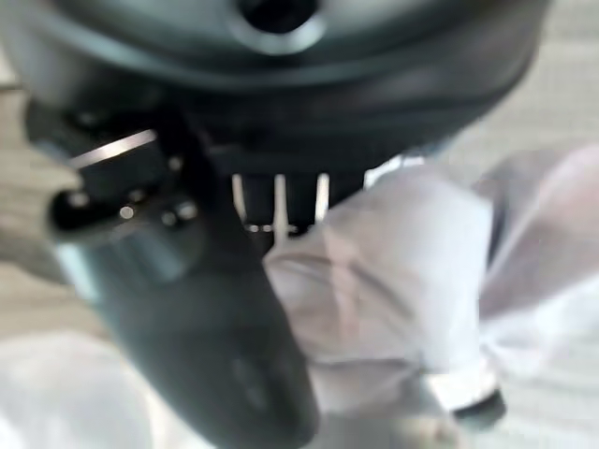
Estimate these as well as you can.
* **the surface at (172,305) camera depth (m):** 0.060
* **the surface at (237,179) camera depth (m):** 0.082
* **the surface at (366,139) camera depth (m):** 0.063
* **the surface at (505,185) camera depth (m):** 0.080
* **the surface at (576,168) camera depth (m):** 0.073
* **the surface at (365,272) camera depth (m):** 0.088
